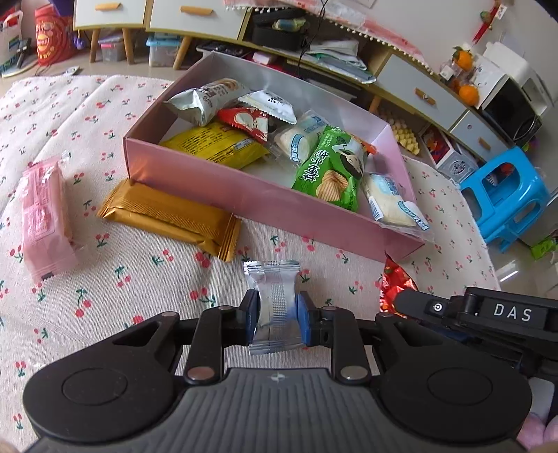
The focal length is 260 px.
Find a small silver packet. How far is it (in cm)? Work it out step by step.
Pixel: (275, 299)
Opposite edges: (271, 261), (275, 351)
Span in the image = √((275 - 271)² + (351 - 261)²) = 90 px
Physical span ≈ 5.2 cm
Distance from the camera = focal length × physical span / span in the image = 260 × 5.2 / 90 = 15.0 cm
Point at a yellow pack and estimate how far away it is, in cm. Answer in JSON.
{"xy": [216, 146], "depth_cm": 19.0}
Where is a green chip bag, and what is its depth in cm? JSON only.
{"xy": [330, 173], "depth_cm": 19.8}
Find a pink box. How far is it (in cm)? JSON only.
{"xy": [264, 205], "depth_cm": 18.1}
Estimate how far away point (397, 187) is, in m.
0.21
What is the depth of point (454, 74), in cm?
74.9
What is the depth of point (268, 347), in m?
0.13
